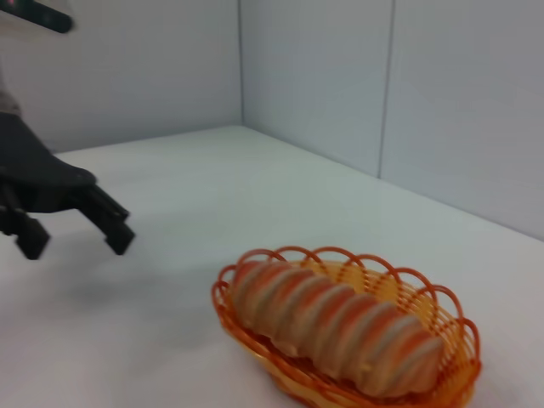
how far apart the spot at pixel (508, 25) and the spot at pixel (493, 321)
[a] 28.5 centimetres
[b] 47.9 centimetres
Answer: [a]
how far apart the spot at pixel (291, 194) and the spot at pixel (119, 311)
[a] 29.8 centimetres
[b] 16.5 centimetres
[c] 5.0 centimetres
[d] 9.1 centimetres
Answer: [a]
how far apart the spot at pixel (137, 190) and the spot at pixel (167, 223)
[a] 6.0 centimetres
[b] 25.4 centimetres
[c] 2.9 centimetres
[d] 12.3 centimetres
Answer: [d]
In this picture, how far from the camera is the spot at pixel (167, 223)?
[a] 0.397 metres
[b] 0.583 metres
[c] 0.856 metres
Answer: [b]
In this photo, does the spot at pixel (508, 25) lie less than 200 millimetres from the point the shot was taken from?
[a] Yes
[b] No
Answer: [b]
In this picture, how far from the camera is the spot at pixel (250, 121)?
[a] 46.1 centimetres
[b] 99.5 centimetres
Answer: [b]
